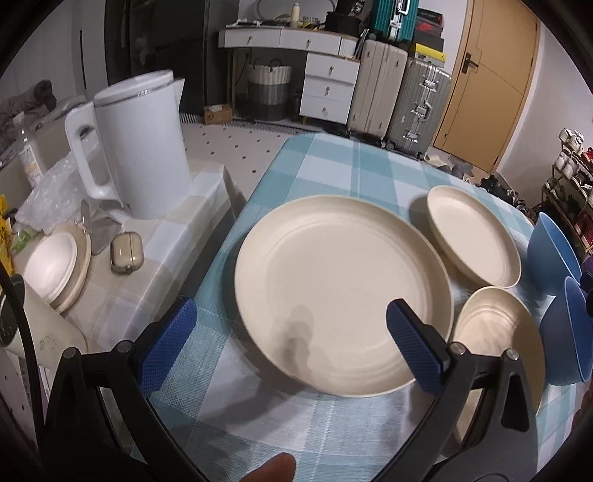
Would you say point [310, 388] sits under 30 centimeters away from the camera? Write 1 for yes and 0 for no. 1
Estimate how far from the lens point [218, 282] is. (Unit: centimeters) approximately 21.9 centimeters
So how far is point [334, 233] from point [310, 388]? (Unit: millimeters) approximately 181 millimeters
